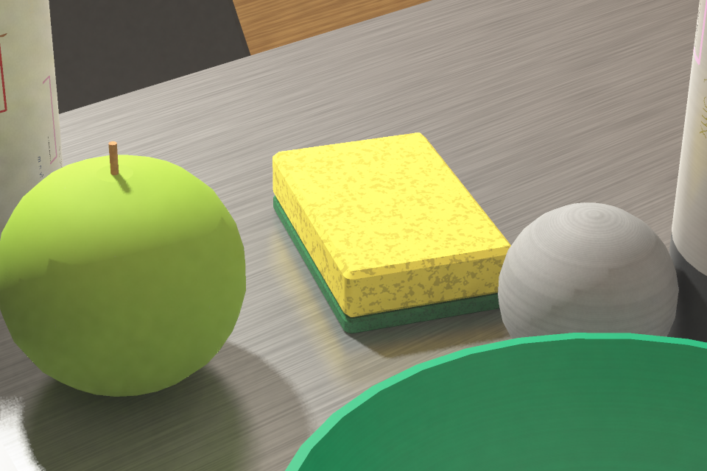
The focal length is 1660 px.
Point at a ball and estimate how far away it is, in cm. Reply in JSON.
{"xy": [588, 275], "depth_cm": 50.2}
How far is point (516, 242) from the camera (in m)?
0.524
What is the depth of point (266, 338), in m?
0.556
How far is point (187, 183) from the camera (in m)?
0.509
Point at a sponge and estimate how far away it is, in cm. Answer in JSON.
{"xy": [388, 232], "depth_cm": 56.9}
